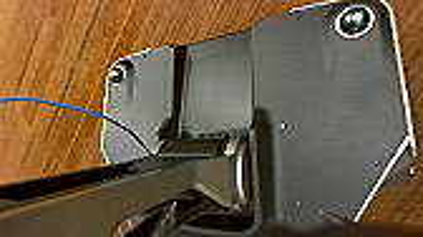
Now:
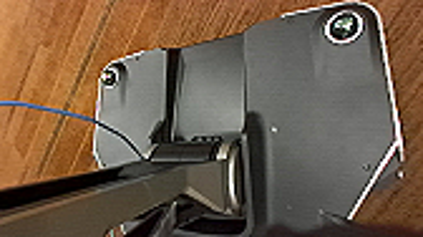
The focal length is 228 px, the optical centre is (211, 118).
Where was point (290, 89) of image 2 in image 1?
[299, 84]
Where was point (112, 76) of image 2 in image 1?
[119, 74]
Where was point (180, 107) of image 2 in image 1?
[187, 103]
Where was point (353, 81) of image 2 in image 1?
[364, 76]
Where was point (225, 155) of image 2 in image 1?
[233, 150]
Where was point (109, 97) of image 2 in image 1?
[116, 94]
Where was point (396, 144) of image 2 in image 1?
[408, 140]
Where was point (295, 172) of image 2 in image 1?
[304, 168]
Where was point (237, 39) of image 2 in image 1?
[245, 35]
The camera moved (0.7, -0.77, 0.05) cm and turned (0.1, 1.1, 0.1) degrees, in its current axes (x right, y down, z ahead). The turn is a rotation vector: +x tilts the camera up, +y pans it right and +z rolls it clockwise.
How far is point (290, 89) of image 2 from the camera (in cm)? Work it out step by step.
In image 1: (299, 84)
Lens distortion: small
With the camera's turn undone = (299, 84) rotated by (-0.1, -1.1, -0.1) degrees = (294, 85)
Parallax in x = 294 - 290 = 4 px, too small to triangulate
Depth: about 40.8 cm
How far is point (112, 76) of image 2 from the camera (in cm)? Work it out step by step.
In image 1: (119, 74)
Lens distortion: small
With the camera's turn undone = (119, 74) rotated by (-0.1, -1.1, -0.1) degrees = (114, 74)
Parallax in x = 114 - 112 = 2 px, too small to triangulate
Depth: about 59.0 cm
